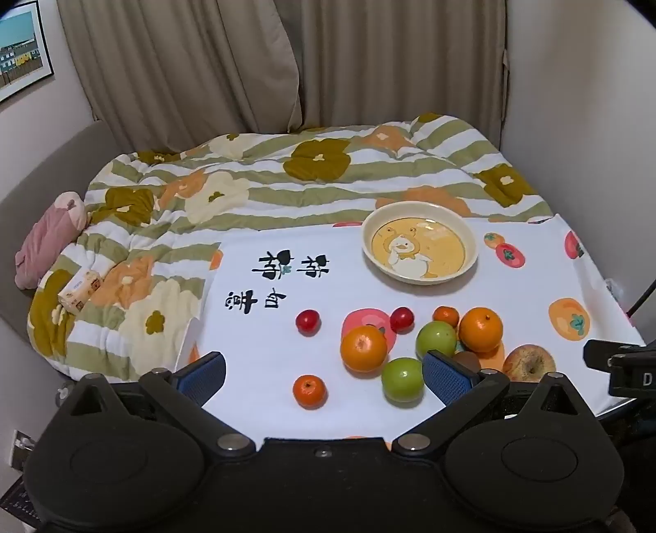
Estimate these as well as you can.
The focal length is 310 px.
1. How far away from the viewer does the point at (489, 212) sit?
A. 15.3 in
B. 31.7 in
B
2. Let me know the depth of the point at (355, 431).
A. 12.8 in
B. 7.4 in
A
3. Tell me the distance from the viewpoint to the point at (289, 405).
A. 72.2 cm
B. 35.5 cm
B
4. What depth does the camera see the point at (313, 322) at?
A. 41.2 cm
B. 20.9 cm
A
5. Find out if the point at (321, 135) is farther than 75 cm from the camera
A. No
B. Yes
B
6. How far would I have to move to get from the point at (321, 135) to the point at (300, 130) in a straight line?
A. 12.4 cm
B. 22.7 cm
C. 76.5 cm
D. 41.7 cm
A
